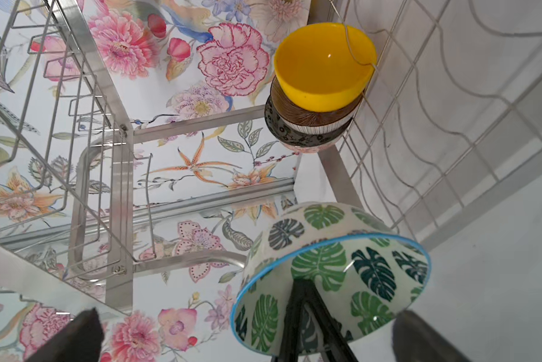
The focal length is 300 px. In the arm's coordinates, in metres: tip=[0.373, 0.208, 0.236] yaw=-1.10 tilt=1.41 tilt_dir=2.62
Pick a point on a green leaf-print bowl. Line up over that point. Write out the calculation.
Green leaf-print bowl: at (306, 237)
Where the gripper would land: right of the image
Error right in the image ≈ -0.035 m
Error up in the image ≈ -0.045 m
Image right, in the arm's axes = (cos(yaw), sin(yaw)) = (cos(-1.10), sin(-1.10)) = (0.454, -0.891)
Image up, in the arm's axes = (-sin(yaw), cos(yaw)) = (0.891, 0.454)
Move = error right * image right + error up * image up = -0.035 * (0.454, -0.891) + (-0.045) * (0.891, 0.454) = (-0.056, 0.011) m
New position = tip + move = (0.373, 0.208) + (-0.056, 0.011) = (0.317, 0.219) m
Length of the move = sqrt((-0.056)^2 + 0.011^2) = 0.057 m
Lined up already (within 0.02 m)? 0.057 >= 0.02, so no
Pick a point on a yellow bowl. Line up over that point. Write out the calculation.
Yellow bowl: at (318, 49)
Where the gripper would land: right of the image
Error right in the image ≈ -0.270 m
Error up in the image ≈ -0.145 m
Image right, in the arm's axes = (cos(yaw), sin(yaw)) = (cos(-1.10), sin(-1.10)) = (0.454, -0.891)
Image up, in the arm's axes = (-sin(yaw), cos(yaw)) = (0.891, 0.454)
Move = error right * image right + error up * image up = -0.270 * (0.454, -0.891) + (-0.145) * (0.891, 0.454) = (-0.252, 0.175) m
New position = tip + move = (0.373, 0.208) + (-0.252, 0.175) = (0.121, 0.383) m
Length of the move = sqrt((-0.252)^2 + 0.175^2) = 0.307 m
Lined up already (within 0.02 m)? 0.307 >= 0.02, so no
